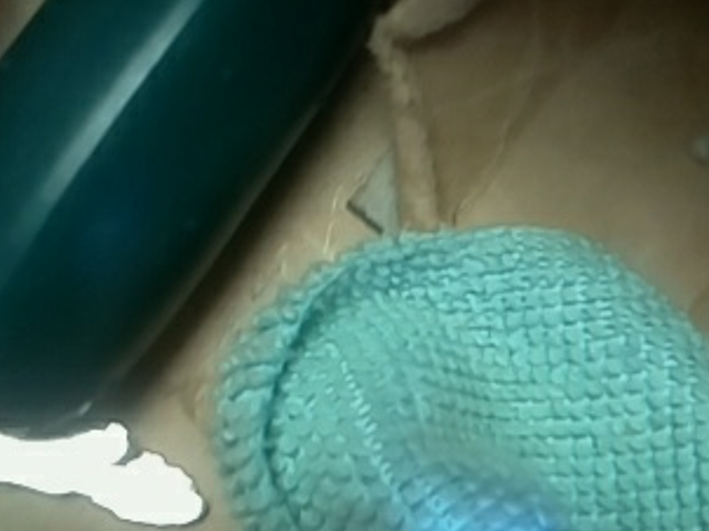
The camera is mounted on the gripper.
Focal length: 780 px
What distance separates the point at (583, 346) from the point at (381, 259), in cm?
2.3
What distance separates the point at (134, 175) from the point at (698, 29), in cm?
6.8
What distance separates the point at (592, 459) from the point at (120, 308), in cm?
4.8
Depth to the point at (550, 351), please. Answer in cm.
7.9
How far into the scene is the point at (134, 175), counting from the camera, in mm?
70
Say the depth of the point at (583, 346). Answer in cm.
7.8
